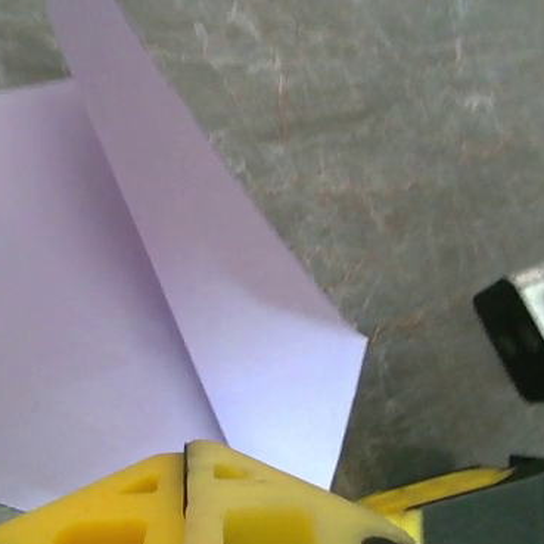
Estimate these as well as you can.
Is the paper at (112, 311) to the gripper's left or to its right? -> left
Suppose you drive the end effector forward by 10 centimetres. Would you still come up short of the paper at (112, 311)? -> No
